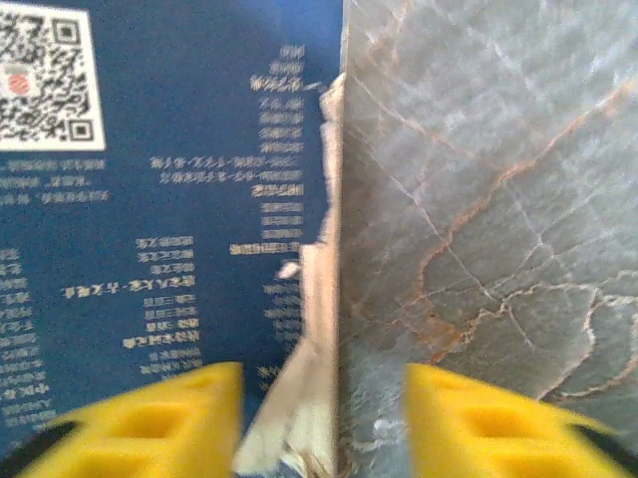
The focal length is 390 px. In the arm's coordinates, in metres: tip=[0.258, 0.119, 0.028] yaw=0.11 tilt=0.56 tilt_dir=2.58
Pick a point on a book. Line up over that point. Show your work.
Book: at (171, 126)
Where the gripper would land: (354, 352)
Offset right in the image: about -0.033 m
Offset up in the image: about 0.060 m
Image right, in the arm's axes = (cos(yaw), sin(yaw)) = (cos(0.11), sin(0.11)) = (0.994, 0.110)
Image up, in the arm's axes = (-sin(yaw), cos(yaw)) = (-0.110, 0.994)
Move = offset right * image right + offset up * image up = -0.033 * (0.994, 0.110) + 0.060 * (-0.110, 0.994) = (-0.039, 0.056) m
Target = tip + move = (0.258, 0.119) + (-0.039, 0.056) = (0.219, 0.175) m
Length of the move = sqrt((-0.039)^2 + 0.056^2) = 0.068 m
Lined up to begin with (within 0.02 m)? 0.068 >= 0.02, so no
